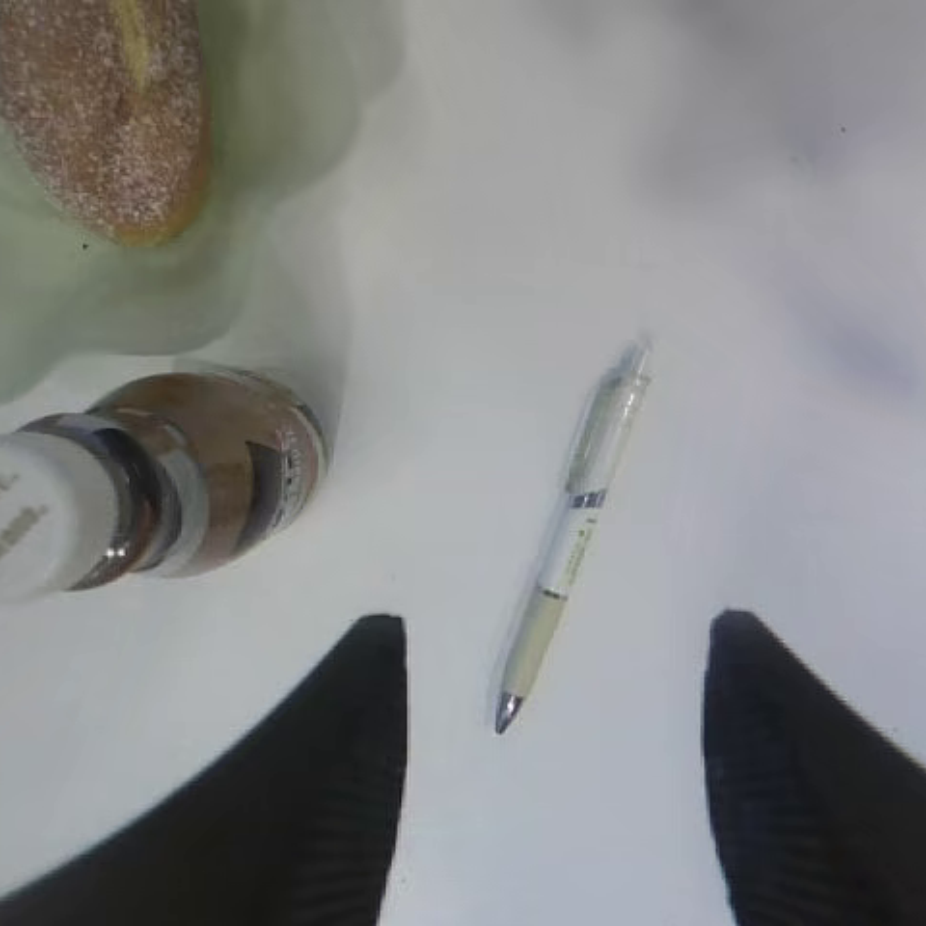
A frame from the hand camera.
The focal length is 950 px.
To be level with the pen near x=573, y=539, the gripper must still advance 0.197 meters.
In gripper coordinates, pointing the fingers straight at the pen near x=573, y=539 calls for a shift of 0.009 meters to the right and 0.082 meters down.
